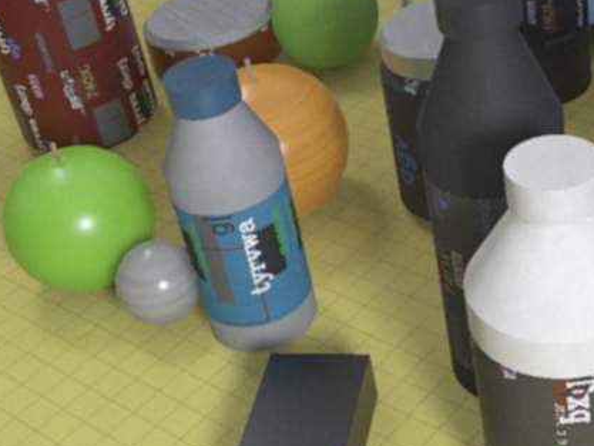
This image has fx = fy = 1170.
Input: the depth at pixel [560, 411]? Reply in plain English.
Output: Pixel [560, 411] sits about 36.8 centimetres away.
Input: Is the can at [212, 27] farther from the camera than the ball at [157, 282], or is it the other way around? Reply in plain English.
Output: My answer is the can.
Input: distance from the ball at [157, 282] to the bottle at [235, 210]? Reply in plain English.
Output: My estimate is 6.8 centimetres.
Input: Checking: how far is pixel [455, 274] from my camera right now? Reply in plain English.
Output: It's about 44.6 centimetres away.
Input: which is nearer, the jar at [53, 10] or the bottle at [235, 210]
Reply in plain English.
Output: The closer one is the bottle.
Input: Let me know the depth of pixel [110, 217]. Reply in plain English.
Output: 55.4 centimetres, roughly.
